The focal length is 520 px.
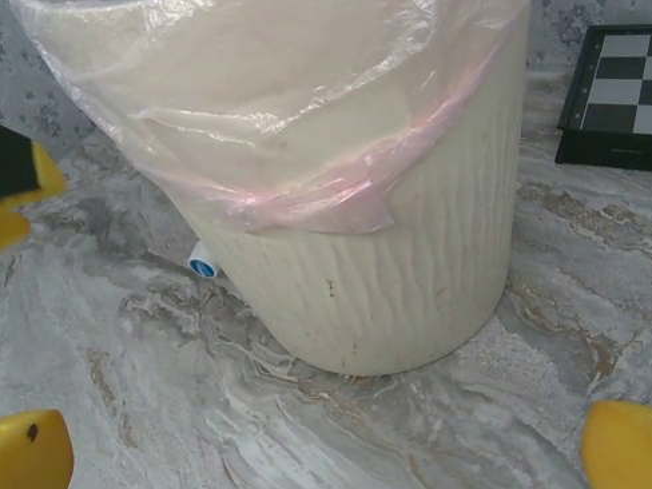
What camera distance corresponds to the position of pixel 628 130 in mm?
438

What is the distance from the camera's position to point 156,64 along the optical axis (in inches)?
6.84

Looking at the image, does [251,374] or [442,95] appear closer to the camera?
[442,95]

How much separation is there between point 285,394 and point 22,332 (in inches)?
11.91

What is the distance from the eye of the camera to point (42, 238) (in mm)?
624

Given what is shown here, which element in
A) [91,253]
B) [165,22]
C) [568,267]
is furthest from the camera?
[91,253]

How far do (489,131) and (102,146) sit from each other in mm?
636

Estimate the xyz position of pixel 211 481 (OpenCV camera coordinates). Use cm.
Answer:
(-8.1, 16.7, 36.9)

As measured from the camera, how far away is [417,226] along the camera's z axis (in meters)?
0.264

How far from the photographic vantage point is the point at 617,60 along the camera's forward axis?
50.5 cm

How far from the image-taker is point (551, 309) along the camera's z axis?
391 millimetres

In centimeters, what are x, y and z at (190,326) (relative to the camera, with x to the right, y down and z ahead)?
(-12.2, 7.4, 47.0)

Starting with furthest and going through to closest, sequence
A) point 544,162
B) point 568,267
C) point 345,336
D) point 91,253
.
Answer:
point 91,253, point 544,162, point 568,267, point 345,336

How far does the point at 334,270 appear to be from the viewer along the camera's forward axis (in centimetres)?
28.1

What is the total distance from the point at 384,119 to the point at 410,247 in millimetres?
87

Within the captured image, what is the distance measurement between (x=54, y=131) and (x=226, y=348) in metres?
0.542

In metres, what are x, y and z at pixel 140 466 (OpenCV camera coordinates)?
(-0.138, 0.166, 0.390)

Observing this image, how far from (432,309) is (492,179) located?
91 millimetres

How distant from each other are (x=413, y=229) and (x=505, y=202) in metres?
0.091

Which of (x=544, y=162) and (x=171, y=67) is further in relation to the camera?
(x=544, y=162)

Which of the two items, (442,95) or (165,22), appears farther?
(442,95)

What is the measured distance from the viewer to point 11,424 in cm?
8.4

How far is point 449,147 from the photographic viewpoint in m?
0.237
